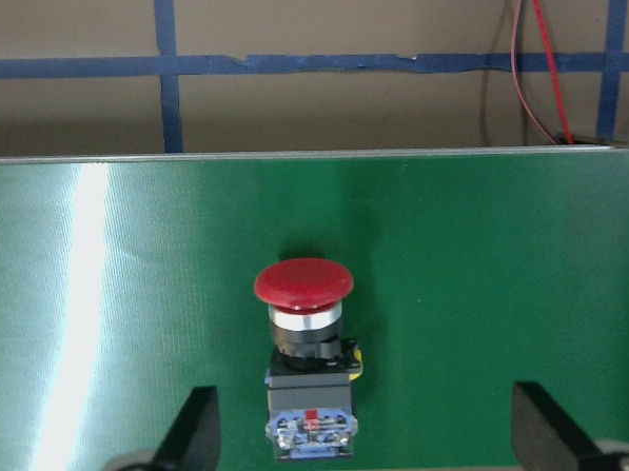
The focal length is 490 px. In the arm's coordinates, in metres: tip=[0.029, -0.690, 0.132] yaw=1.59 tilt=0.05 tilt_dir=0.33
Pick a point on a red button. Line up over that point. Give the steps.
Red button: at (298, 286)
Going straight down, the gripper lands at: (353, 344)
Error right in the picture ≈ -0.021 m
Error up in the picture ≈ 0.027 m
Picture right, in the arm's axes = (cos(yaw), sin(yaw)) = (cos(1.59), sin(1.59)) = (-0.019, 1.000)
Picture up, in the arm's axes = (-sin(yaw), cos(yaw)) = (-1.000, -0.019)
Move = error right · picture right + error up · picture up = -0.021 · (-0.019, 1.000) + 0.027 · (-1.000, -0.019) = (-0.027, -0.022) m
Goal = tip + move = (0.029, -0.690) + (-0.027, -0.022) = (0.002, -0.712) m
Distance to move = √((-0.027)² + (-0.022)²) = 0.035 m
Already lined up (within 0.02 m)? 0.035 ≥ 0.02, so no
